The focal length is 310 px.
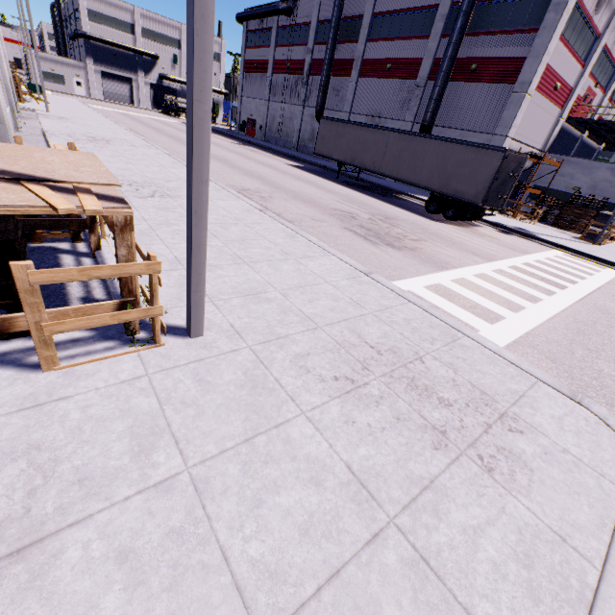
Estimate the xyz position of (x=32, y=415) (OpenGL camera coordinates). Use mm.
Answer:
(-2450, -962, -2736)

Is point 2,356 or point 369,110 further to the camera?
point 369,110

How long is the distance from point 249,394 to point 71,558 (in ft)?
5.95

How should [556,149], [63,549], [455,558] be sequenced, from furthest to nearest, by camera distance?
[556,149] > [455,558] > [63,549]

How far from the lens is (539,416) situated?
4078 mm

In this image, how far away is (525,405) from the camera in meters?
4.21

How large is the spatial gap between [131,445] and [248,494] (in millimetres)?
1115

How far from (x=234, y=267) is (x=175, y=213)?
11.5 ft

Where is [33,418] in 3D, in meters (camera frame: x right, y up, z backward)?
(-2.42, -0.98, -2.72)

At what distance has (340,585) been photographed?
213 centimetres

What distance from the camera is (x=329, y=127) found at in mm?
24250

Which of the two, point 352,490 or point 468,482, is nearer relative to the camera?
point 352,490

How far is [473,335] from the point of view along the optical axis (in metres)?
5.61

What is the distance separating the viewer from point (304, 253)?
7664 mm

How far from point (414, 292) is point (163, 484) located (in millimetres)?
6610

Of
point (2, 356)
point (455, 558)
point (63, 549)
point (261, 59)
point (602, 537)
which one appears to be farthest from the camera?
point (261, 59)

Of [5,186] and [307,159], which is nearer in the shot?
[5,186]

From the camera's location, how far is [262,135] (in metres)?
43.8

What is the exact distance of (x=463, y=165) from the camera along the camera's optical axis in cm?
1666

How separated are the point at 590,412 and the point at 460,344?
187cm

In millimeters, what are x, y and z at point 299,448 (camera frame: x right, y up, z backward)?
(-79, -1364, -2979)

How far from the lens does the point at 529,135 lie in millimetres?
23688

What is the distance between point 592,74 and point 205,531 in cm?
3868
